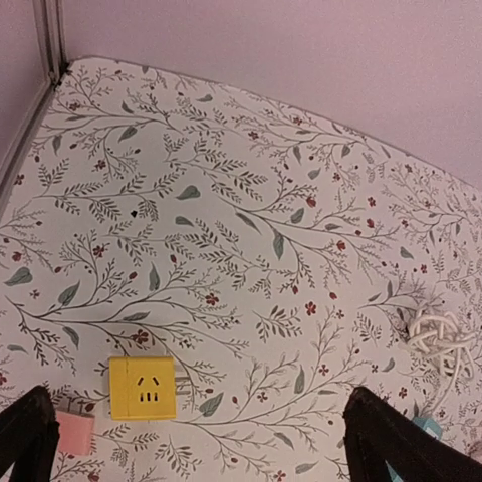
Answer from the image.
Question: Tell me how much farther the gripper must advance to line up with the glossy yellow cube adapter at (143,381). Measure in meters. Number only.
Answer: 0.141

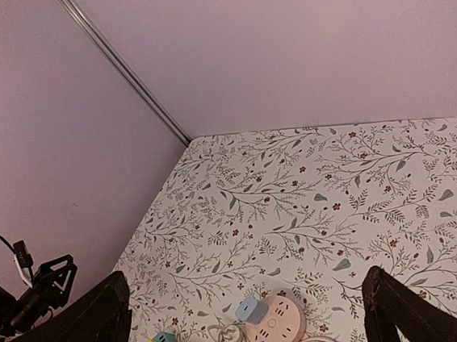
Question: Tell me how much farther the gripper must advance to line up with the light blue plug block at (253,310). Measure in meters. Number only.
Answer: 0.178

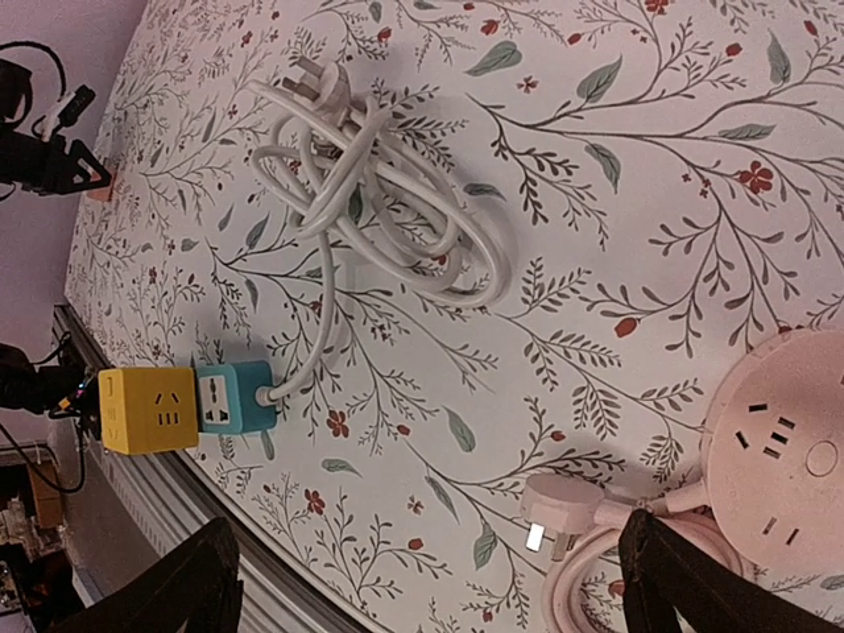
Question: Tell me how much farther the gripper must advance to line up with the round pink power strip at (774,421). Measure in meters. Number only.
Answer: 0.039

